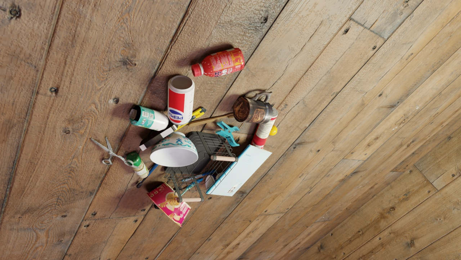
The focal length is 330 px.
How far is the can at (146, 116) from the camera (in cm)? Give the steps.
Opposite edges: (129, 113), (168, 123)
True span ≈ 11.2 cm
Apparent span = √((168 - 129)² + (123 - 113)²) = 40 px
Distance from the camera = focal length × true span / apparent span = 330 × 11.2 / 40 = 92.4 cm
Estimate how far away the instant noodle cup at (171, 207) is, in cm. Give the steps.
Opposite edges: (148, 192), (181, 225)
True span ≈ 17.2 cm
Apparent span = √((181 - 148)² + (225 - 192)²) = 47 px
Distance from the camera = focal length × true span / apparent span = 330 × 17.2 / 47 = 120.8 cm
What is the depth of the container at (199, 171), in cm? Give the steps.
Opposite edges: (228, 142), (177, 201)
True span ≈ 26.9 cm
Apparent span = √((228 - 177)² + (201 - 142)²) = 78 px
Distance from the camera = focal length × true span / apparent span = 330 × 26.9 / 78 = 113.8 cm
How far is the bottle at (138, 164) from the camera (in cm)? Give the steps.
Opposite edges: (130, 152), (145, 177)
True span ≈ 9.5 cm
Apparent span = √((145 - 130)² + (177 - 152)²) = 29 px
Distance from the camera = focal length × true span / apparent span = 330 × 9.5 / 29 = 108.1 cm
